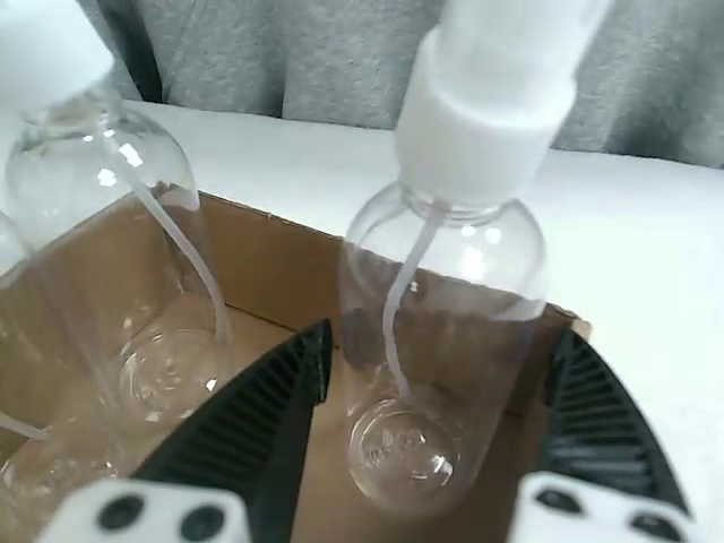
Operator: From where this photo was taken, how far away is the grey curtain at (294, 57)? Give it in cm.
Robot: 30.3 cm.
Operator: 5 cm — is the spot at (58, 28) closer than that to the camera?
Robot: No.
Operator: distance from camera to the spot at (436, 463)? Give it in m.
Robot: 0.166 m.
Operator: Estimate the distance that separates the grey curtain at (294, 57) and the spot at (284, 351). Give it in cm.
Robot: 23.6 cm.
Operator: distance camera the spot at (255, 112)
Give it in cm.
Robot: 34.5 cm.
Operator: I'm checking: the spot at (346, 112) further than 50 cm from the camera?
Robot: No.
